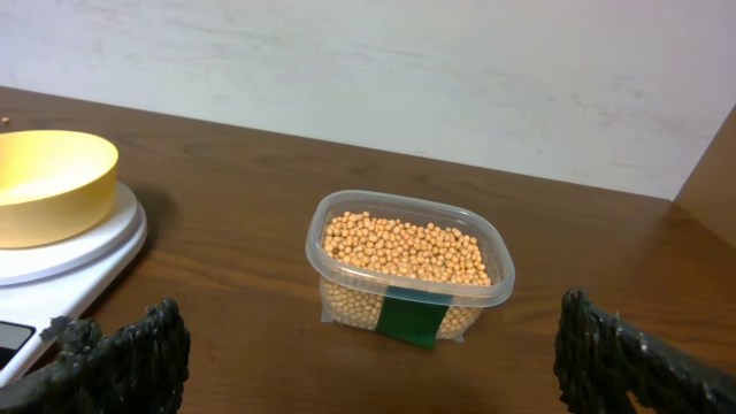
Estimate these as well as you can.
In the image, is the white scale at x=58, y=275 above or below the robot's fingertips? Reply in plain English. The white scale at x=58, y=275 appears above the robot's fingertips in the image.
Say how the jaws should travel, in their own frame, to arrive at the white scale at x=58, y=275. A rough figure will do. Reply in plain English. In gripper coordinates, the offset from the fingertips to the white scale at x=58, y=275 is 22 centimetres to the left, 9 centimetres down and 15 centimetres forward.
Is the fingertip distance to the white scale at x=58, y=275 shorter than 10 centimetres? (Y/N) N.
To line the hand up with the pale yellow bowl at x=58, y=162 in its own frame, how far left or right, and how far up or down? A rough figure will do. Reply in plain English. It's 26 centimetres to the left and 3 centimetres down.
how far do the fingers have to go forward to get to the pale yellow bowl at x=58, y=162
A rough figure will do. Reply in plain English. Estimated 23 centimetres.
